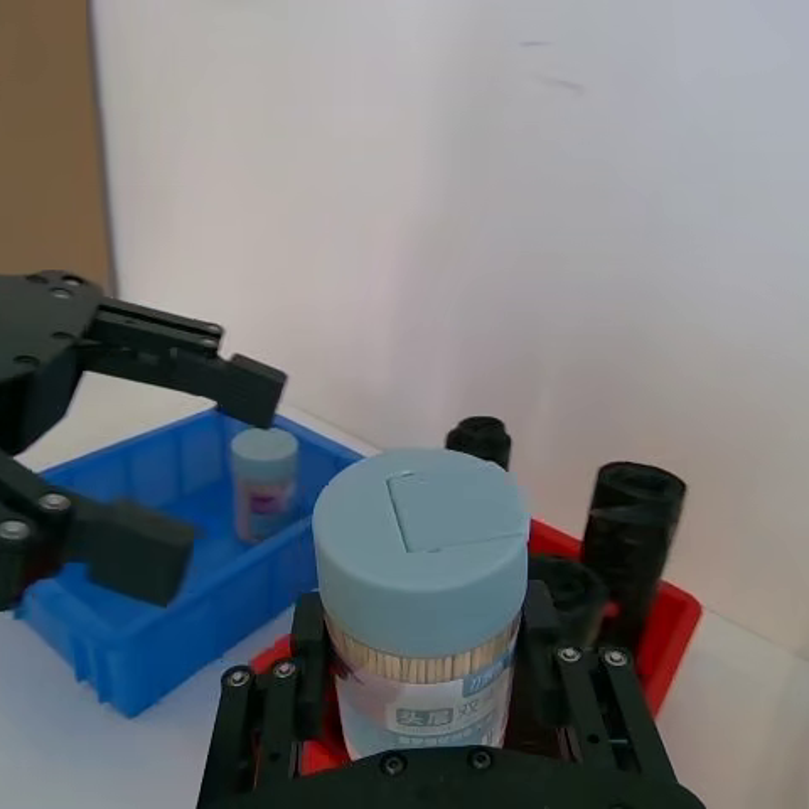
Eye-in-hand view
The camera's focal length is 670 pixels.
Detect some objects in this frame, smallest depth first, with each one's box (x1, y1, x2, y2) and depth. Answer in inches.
1. black cylinder: [529, 555, 608, 647], 10.5 in
2. black cylinder: [581, 462, 686, 651], 13.2 in
3. blue plastic bin: [17, 411, 361, 716], 13.8 in
4. black cylinder: [445, 416, 511, 470], 15.1 in
5. red plastic bin: [253, 521, 703, 775], 15.8 in

